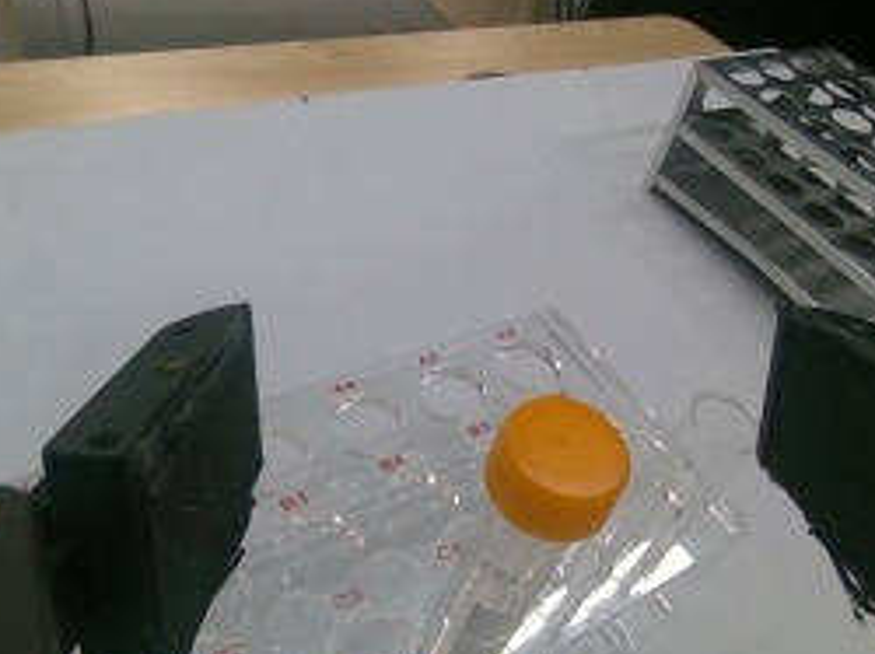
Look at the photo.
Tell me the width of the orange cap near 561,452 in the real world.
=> 1.9 cm
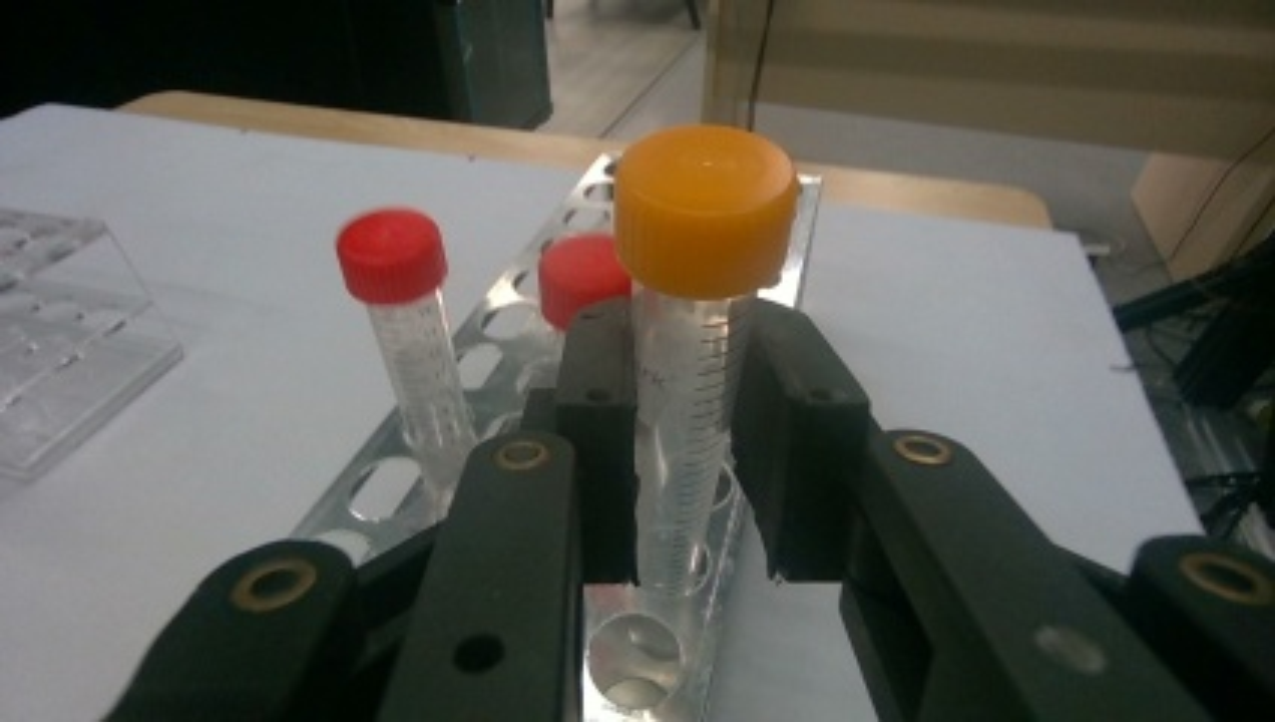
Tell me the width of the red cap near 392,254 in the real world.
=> 2.0 cm
